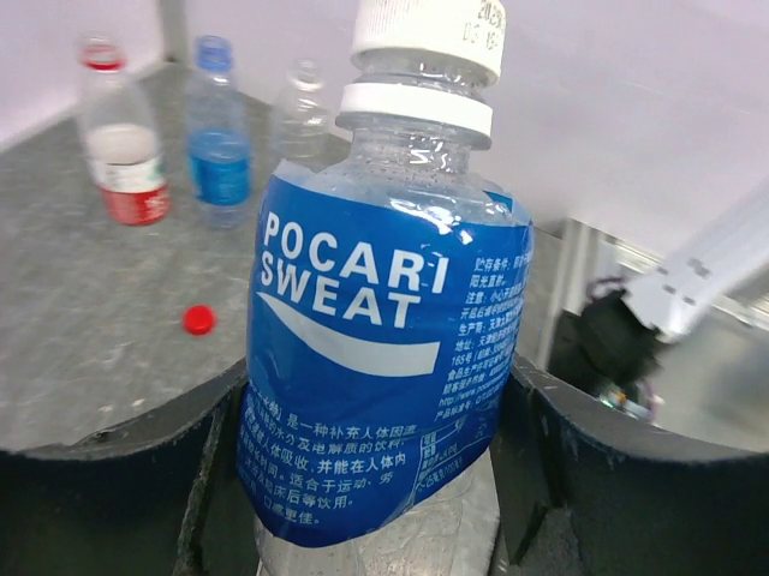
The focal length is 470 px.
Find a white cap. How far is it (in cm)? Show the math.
Pixel: (463, 29)
Opposite edges: (355, 27), (502, 42)
Apparent size = √((502 − 355)² + (42 − 27)²) = 148 px
Physical size ≈ 2.8 cm
Depth = focal length × physical size ÷ apparent size = 470 × 2.8 ÷ 148 = 8.9 cm
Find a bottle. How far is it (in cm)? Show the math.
Pixel: (115, 120)
Opposite edges: (92, 34), (142, 224)
Apparent size = √((142 − 92)² + (224 − 34)²) = 196 px
Physical size ≈ 18.0 cm
Depth = focal length × physical size ÷ apparent size = 470 × 18.0 ÷ 196 = 43.2 cm
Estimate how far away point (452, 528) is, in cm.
43.0
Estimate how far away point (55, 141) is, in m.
0.606
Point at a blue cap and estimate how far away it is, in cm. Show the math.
Pixel: (214, 51)
Opposite edges: (213, 36), (215, 70)
Apparent size = √((215 − 213)² + (70 − 36)²) = 34 px
Physical size ≈ 3.0 cm
Depth = focal length × physical size ÷ apparent size = 470 × 3.0 ÷ 34 = 41.5 cm
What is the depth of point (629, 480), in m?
0.057
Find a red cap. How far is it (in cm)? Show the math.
Pixel: (198, 321)
Opposite edges: (183, 319), (215, 319)
Apparent size = 215 − 183 = 32 px
Physical size ≈ 3.2 cm
Depth = focal length × physical size ÷ apparent size = 470 × 3.2 ÷ 32 = 47.0 cm
